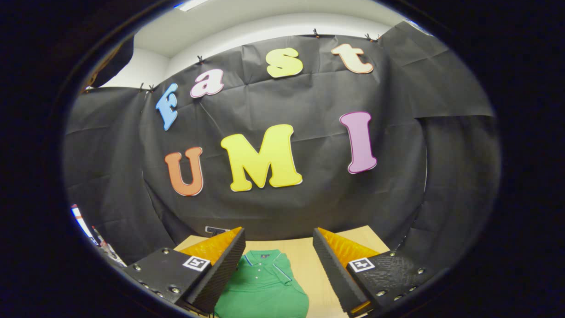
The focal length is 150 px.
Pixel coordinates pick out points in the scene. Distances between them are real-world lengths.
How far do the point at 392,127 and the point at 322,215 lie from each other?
25.56 inches

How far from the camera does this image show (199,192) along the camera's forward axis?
0.718m

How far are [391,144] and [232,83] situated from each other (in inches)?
37.38

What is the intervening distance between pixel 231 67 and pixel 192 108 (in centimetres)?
37.7

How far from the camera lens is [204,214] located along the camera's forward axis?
0.711 m

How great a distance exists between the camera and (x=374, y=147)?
2.060ft

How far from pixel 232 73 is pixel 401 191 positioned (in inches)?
49.59

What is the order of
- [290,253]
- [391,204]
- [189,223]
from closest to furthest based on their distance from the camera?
[290,253], [391,204], [189,223]

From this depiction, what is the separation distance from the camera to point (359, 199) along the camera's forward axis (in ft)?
2.154

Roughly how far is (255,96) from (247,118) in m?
0.147

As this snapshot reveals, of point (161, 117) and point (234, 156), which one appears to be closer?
point (234, 156)

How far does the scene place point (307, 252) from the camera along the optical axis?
0.558 metres

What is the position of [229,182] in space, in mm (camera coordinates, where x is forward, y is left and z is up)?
(695, 266, -133)

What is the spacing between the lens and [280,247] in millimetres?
629

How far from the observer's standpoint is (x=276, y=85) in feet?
2.263

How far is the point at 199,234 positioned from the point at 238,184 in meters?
0.530

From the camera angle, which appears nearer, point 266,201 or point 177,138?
point 266,201

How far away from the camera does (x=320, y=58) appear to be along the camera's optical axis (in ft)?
2.195

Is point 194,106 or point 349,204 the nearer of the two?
point 349,204

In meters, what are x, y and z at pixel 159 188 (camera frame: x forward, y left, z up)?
(0.722, 0.835, -0.218)

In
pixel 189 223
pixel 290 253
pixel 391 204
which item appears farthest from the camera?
pixel 189 223

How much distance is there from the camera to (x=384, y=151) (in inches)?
24.63

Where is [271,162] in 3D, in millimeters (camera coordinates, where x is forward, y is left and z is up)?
(663, 50, -18)
